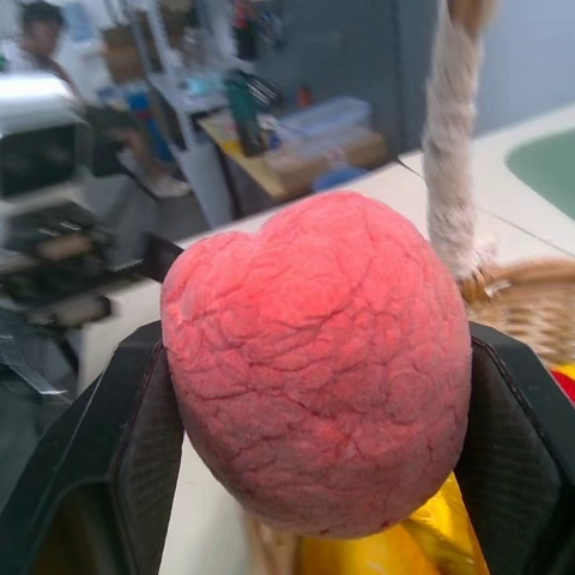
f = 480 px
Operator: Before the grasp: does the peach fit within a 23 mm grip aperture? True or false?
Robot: false
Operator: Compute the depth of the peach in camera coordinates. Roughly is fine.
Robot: about 65 mm
